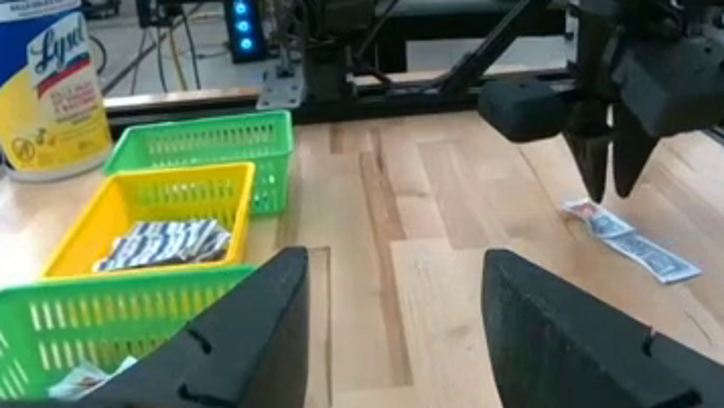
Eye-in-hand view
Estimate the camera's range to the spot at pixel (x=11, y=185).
0.69 meters.
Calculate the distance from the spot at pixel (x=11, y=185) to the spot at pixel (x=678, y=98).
0.64 meters.
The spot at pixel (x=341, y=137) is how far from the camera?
0.77 meters.
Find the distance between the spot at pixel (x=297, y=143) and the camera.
0.76 meters.
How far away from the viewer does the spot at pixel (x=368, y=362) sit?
0.41 meters.
